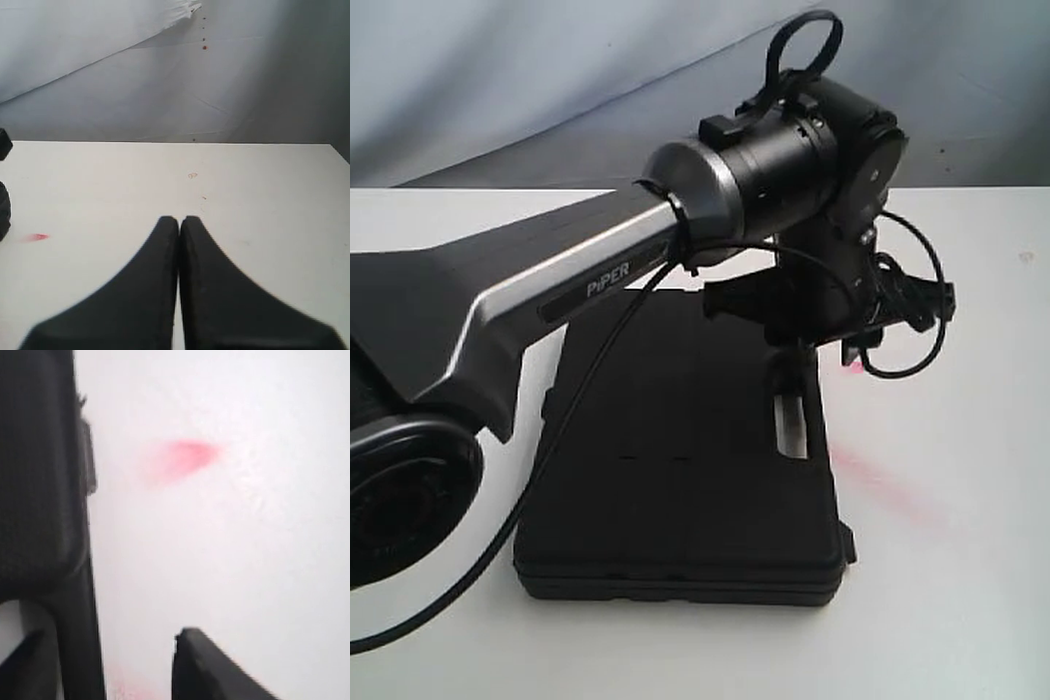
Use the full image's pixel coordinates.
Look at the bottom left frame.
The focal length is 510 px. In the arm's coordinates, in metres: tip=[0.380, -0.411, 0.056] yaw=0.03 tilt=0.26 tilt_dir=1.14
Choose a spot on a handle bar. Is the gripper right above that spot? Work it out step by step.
Handle bar: at (90, 699)
Going straight down, the gripper lands at: (101, 640)
Offset right in the picture ≈ -0.004 m
Offset up in the picture ≈ -0.017 m
Picture right, in the arm's axes = (cos(yaw), sin(yaw)) = (cos(0.03), sin(0.03)) = (1.000, 0.030)
Picture up, in the arm's axes = (-sin(yaw), cos(yaw)) = (-0.030, 1.000)
Move = offset right × picture right + offset up × picture up = -0.004 × (1.000, 0.030) + (-0.017) × (-0.030, 1.000) = (-0.003, -0.017) m
Goal = tip + move = (0.380, -0.411) + (-0.003, -0.017) = (0.377, -0.428) m
Distance to move = √((-0.003)² + (-0.017)²) = 0.017 m
Lined up (within 0.02 m)? 0.017 < 0.02, so yes
